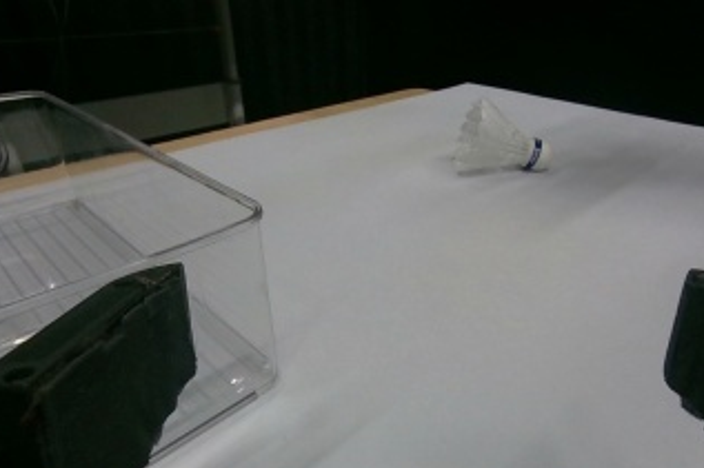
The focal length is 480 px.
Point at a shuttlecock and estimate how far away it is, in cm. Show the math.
Position in the image: (496, 140)
Endpoints: (500, 111), (502, 169)
Apparent size = √((502 - 500)² + (169 - 111)²) = 58 px
Physical size ≈ 4.7 cm
Depth = focal length · physical size / apparent size = 480 · 4.7 / 58 = 38.9 cm
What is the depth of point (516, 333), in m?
0.233
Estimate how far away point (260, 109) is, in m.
1.863
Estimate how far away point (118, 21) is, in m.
1.596
